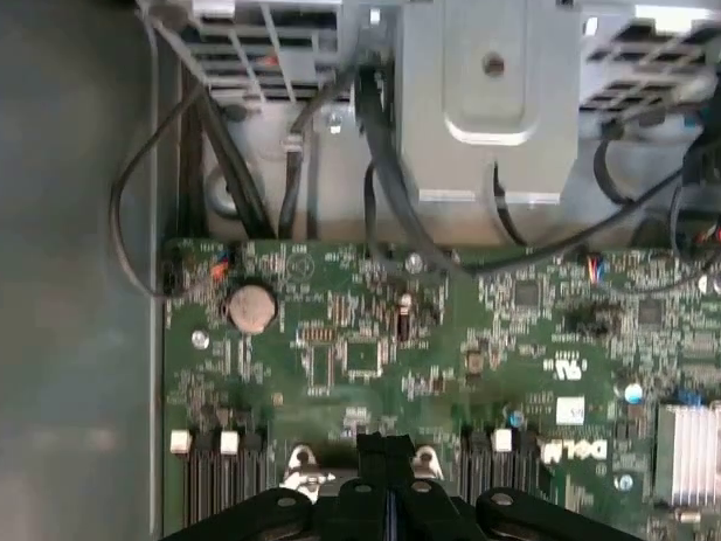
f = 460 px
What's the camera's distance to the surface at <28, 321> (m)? About 0.121m.
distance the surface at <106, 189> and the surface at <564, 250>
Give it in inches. I'd say 7.3in.
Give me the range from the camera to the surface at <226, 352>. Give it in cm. About 20.9cm.
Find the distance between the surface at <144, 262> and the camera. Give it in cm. 19.2cm, roughly.
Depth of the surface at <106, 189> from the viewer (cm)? Around 16.2cm.
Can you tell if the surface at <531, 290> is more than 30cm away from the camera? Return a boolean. False
